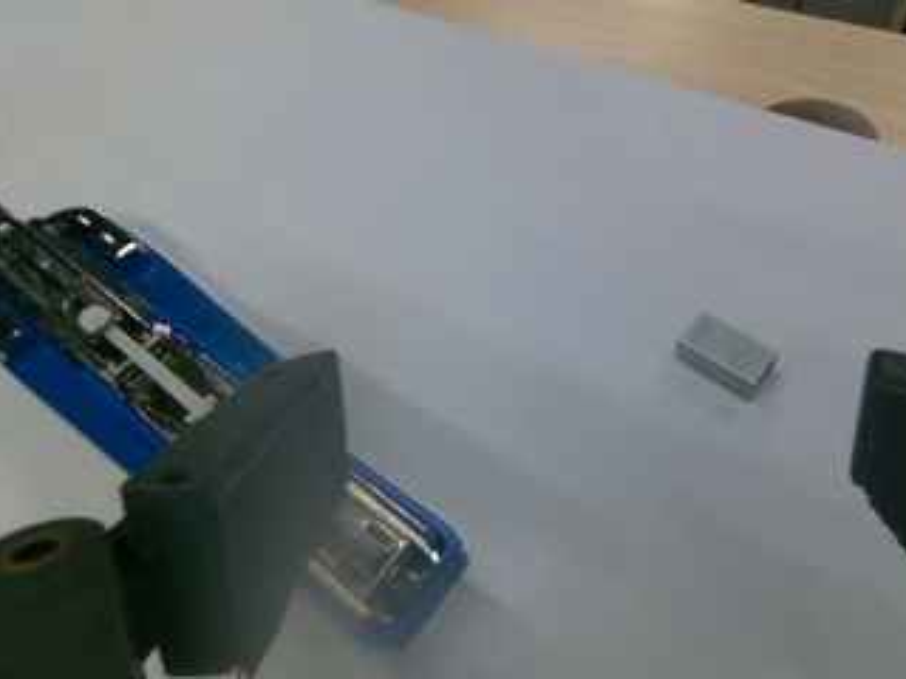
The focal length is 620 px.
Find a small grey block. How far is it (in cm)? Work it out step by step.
Pixel: (720, 349)
Opposite edges: (687, 331), (763, 376)
Size in the image = √((763 - 687)² + (376 - 331)²) = 88 px
Actual size ≈ 2.4 cm
Depth = focal length × actual size / size in the image = 620 × 2.4 / 88 = 16.9 cm
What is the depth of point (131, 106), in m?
0.28
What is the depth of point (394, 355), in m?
0.19
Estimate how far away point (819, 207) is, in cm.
19.8
